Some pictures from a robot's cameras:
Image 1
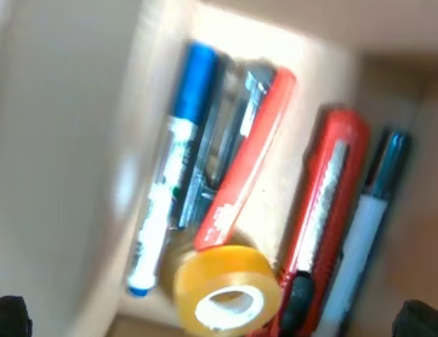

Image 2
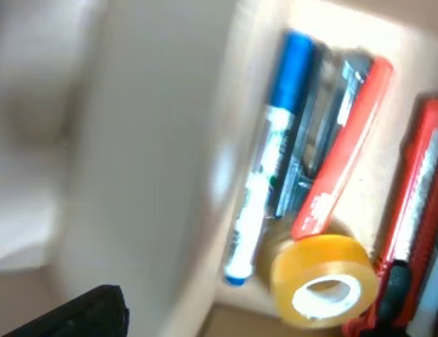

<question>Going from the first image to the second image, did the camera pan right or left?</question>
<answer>left</answer>
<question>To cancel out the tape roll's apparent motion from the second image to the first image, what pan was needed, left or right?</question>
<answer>left</answer>
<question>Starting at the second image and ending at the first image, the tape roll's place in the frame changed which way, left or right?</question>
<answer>left</answer>
